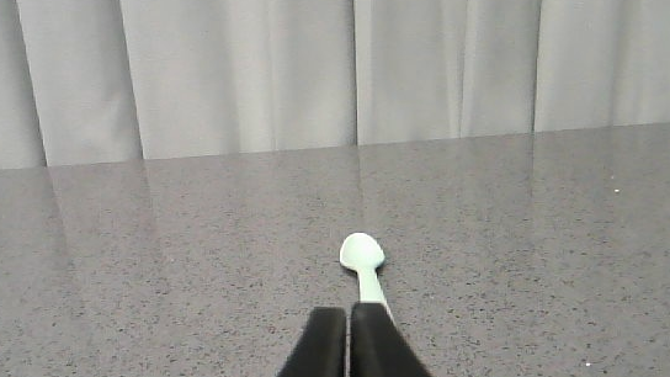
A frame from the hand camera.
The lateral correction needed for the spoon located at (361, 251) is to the right.
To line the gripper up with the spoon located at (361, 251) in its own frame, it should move 0.017 meters to the right and 0.131 meters down.
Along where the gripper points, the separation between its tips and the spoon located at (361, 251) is 0.299 meters.
